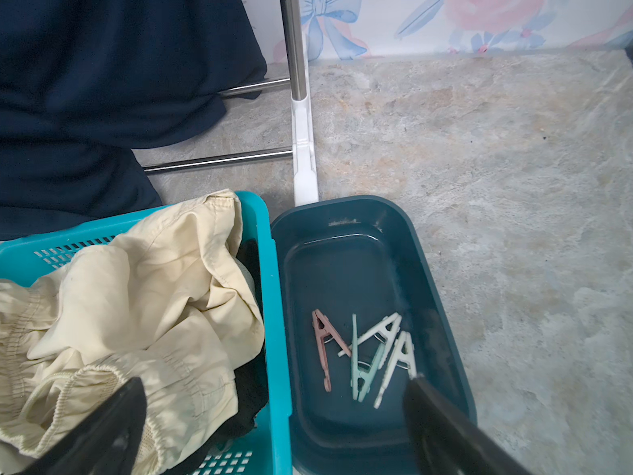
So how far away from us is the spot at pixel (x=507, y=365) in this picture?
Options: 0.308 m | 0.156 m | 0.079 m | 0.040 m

0.308 m

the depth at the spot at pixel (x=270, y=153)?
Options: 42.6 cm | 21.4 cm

42.6 cm

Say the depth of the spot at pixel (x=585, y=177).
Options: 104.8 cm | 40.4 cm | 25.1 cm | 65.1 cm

40.4 cm

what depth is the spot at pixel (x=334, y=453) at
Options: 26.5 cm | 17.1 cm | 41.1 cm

26.5 cm

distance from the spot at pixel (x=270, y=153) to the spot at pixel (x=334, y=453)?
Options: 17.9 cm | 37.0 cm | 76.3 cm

37.0 cm

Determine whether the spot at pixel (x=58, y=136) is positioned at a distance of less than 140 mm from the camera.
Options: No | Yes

No

